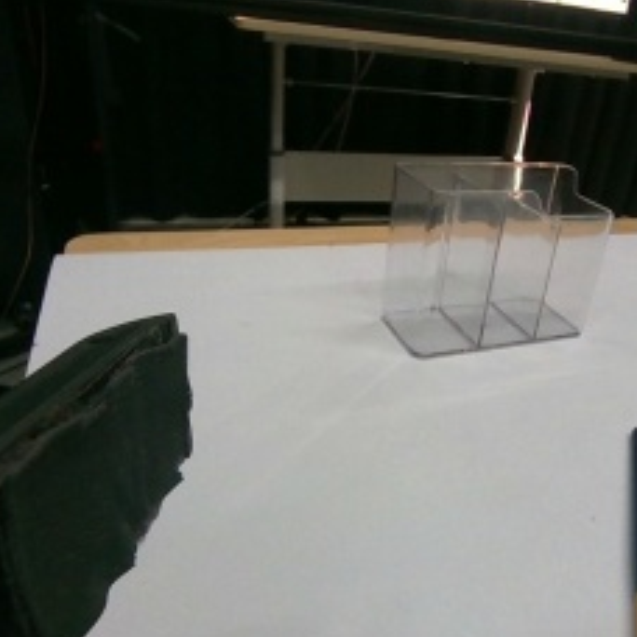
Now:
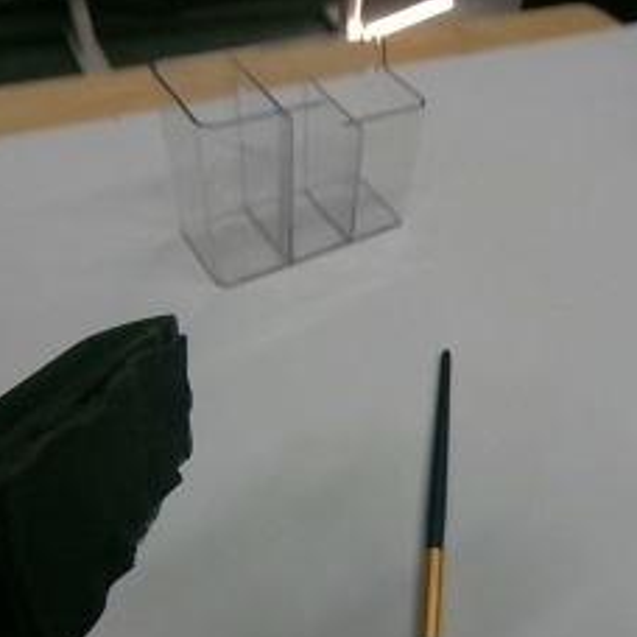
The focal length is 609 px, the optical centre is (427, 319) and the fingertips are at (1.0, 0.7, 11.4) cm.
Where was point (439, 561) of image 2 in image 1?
out of view
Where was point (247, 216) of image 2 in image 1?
[441, 313]
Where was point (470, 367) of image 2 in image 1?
out of view
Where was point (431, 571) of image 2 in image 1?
out of view
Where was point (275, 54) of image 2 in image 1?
[486, 168]
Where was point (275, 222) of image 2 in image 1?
[467, 319]
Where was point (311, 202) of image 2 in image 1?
[499, 312]
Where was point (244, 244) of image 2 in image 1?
[438, 331]
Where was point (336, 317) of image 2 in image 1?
[522, 393]
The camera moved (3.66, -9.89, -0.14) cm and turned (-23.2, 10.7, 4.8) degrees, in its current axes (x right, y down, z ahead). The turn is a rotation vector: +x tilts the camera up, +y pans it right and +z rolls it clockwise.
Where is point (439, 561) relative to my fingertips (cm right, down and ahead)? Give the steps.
Same point in image 1: out of view, so can't triangulate
Depth ≈ 25.1 cm
Right of the camera = (x - centre x) · depth / focal length = (439 - 427) · 25.1 / 609 = 0.5 cm
Down from the camera = (y - centre y) · depth / focal length = (561 - 319) · 25.1 / 609 = 10.0 cm
From the fingertips = (right, down, depth) - fingertips = (0.5, 10.0, 25.1) - (1.0, 0.7, 11.4) = (-0.5, 9.3, 13.7) cm
Would the fingertips close on that exact spot? no
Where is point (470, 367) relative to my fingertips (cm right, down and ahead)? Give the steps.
Same point in image 1: out of view, so can't triangulate
Depth ≈ 32.7 cm
Right of the camera = (x - centre x) · depth / focal length = (470 - 427) · 32.7 / 609 = 2.3 cm
Down from the camera = (y - centre y) · depth / focal length = (367 - 319) · 32.7 / 609 = 2.6 cm
From the fingertips = (right, down, depth) - fingertips = (2.3, 2.6, 32.7) - (1.0, 0.7, 11.4) = (1.3, 1.9, 21.3) cm
Would the fingertips close on that exact spot? no
